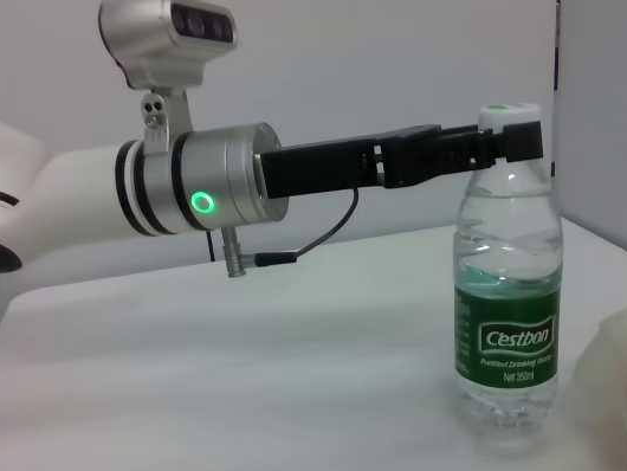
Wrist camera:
1. the bottle how wide
(in cm) Format: JSON
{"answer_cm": 5.5}
